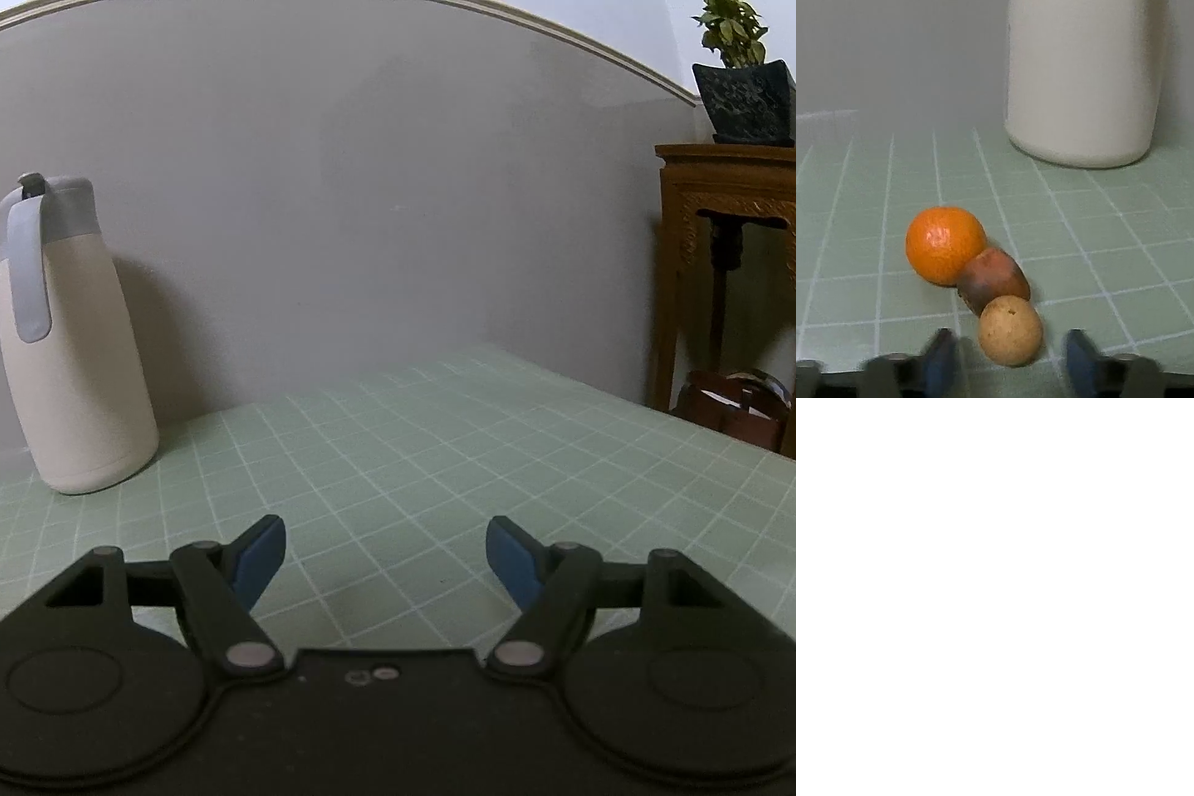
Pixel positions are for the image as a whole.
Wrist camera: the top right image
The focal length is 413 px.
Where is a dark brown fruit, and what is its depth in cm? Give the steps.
Position in the image: (995, 280)
Opposite edges: (966, 304), (1019, 266)
Apparent size = √((1019 - 966)² + (304 - 266)²) = 65 px
True size ≈ 2.7 cm
Distance = focal length · true size / apparent size = 413 · 2.7 / 65 = 17.2 cm
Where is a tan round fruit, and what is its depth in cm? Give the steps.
Position in the image: (1010, 330)
Opposite edges: (1011, 295), (1011, 367)
Apparent size = 367 - 295 = 72 px
True size ≈ 2.8 cm
Distance = focal length · true size / apparent size = 413 · 2.8 / 72 = 16.1 cm
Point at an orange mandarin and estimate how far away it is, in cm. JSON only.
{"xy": [945, 253], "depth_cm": 18.2}
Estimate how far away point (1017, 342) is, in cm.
15.0
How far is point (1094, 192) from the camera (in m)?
0.284
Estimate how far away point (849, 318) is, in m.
0.179
